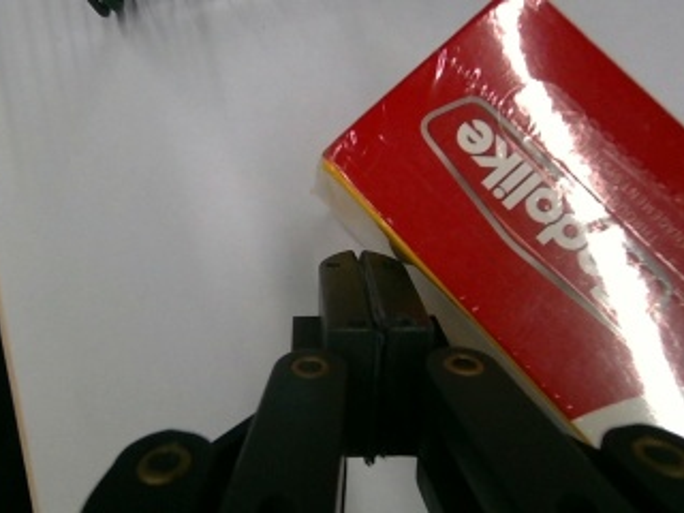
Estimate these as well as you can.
* **the spot at column 259, row 375 distance from viewpoint:** 13.8 centimetres
* **the spot at column 501, row 45 camera range:** 9.2 centimetres
* **the spot at column 439, row 405 distance from lens:** 6.7 centimetres
* **depth reading for the spot at column 204, row 48:** 14.5 centimetres
* **camera range to the spot at column 417, row 118:** 9.2 centimetres
* **viewer distance to the spot at column 24, row 240:** 14.2 centimetres
* **distance from camera to the spot at column 78, row 225:** 14.2 centimetres
